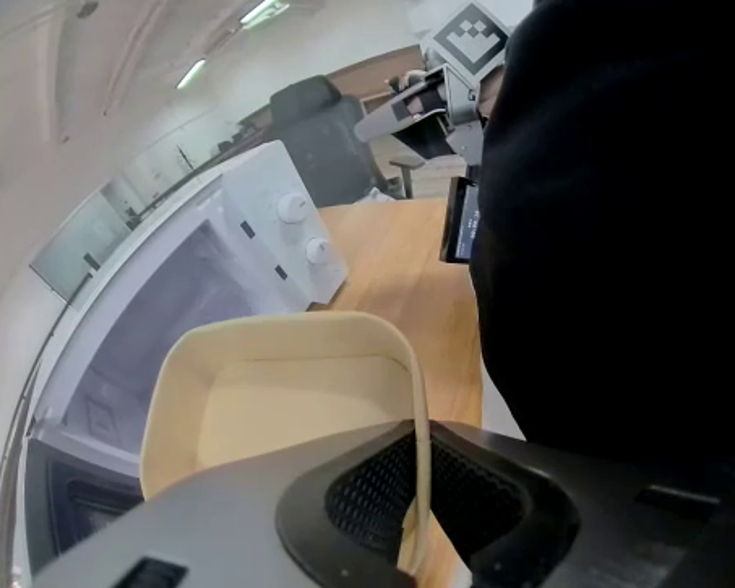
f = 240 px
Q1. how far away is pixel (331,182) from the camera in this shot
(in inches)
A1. Approximately 50.3 in.

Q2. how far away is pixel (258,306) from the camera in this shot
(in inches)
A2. Approximately 15.6 in.

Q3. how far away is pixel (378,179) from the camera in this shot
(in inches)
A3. Approximately 53.1 in.

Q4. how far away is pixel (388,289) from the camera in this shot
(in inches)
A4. Approximately 15.9 in.

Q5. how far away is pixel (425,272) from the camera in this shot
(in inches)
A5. Approximately 15.7 in.

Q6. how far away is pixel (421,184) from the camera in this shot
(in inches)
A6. Approximately 90.7 in.

